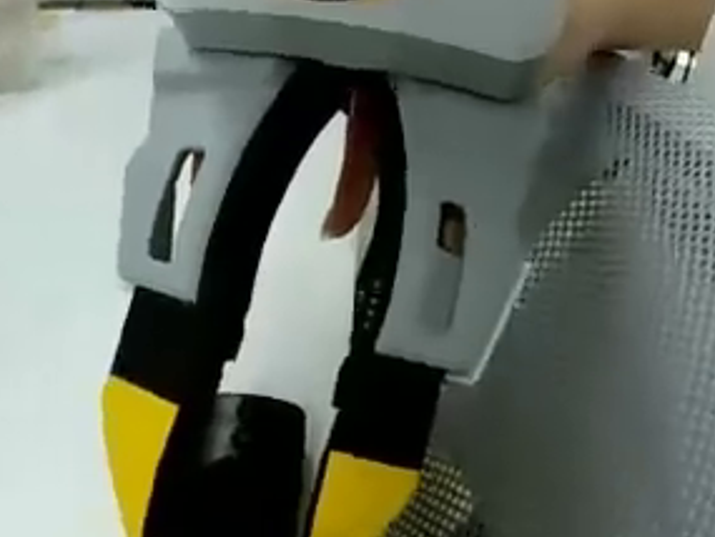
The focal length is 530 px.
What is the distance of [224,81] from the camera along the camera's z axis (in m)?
0.110

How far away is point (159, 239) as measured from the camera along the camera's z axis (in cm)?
11.9

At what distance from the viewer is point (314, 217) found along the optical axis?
1.058ft

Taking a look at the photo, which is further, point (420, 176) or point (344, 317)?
point (344, 317)

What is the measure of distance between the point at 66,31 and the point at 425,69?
40.64 inches

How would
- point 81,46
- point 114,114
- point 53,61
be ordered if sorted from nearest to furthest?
point 114,114, point 53,61, point 81,46

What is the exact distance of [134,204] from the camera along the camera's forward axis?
0.118 meters

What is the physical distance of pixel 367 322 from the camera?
120 millimetres

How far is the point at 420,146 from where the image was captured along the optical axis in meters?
0.108

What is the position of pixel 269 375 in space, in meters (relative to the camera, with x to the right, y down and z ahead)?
(-0.034, 0.042, 0.202)

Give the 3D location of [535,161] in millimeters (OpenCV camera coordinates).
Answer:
(37, -22, 102)

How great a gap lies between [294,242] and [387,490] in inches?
7.49

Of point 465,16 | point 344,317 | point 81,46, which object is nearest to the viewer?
point 465,16

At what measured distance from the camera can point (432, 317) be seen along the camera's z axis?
114mm

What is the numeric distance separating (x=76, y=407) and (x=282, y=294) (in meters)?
0.111

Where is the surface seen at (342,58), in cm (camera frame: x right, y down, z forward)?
(-0.1, -4.2, 10.1)

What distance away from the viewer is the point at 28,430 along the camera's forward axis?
0.152 meters

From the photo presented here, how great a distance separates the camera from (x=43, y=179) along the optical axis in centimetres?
30.8

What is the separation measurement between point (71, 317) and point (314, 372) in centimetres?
10.8

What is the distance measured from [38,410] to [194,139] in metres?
0.120

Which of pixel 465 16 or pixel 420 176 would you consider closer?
pixel 465 16

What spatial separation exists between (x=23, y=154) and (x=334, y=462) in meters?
0.356

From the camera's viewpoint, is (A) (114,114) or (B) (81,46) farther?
(B) (81,46)
